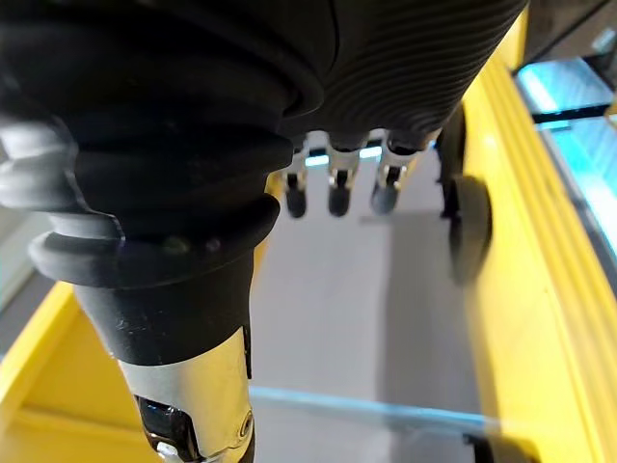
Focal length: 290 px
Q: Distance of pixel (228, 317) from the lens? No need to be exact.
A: 8 cm
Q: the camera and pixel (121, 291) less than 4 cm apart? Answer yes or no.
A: No
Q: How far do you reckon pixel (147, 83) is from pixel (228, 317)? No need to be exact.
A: 6 cm
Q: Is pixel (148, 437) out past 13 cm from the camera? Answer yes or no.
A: No
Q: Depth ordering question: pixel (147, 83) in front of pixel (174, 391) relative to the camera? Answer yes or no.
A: Yes
